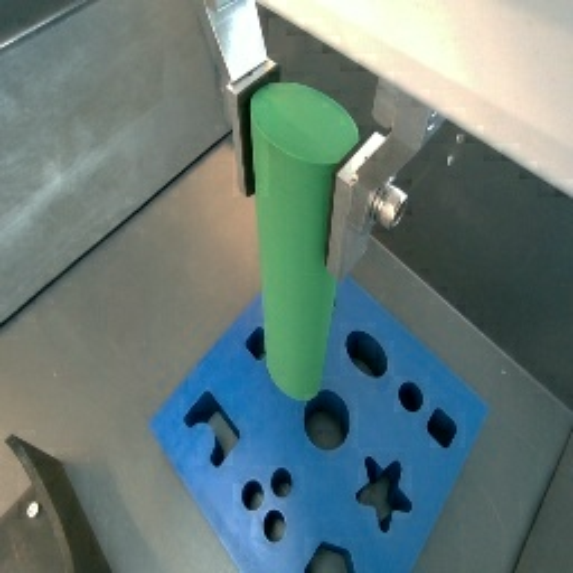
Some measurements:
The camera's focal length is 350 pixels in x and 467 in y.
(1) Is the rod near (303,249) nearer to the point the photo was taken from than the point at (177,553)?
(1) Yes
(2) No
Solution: (1) Yes
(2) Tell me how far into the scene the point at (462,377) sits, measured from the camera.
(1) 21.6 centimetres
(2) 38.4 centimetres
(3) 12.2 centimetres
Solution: (2) 38.4 centimetres
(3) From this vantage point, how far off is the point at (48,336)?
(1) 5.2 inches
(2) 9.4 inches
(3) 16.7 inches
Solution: (3) 16.7 inches
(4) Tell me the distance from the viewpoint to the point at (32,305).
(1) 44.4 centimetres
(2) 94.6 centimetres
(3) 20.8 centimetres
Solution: (1) 44.4 centimetres
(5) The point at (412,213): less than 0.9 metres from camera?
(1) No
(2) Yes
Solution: (2) Yes
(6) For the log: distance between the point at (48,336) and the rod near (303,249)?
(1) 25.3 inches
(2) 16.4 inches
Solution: (2) 16.4 inches
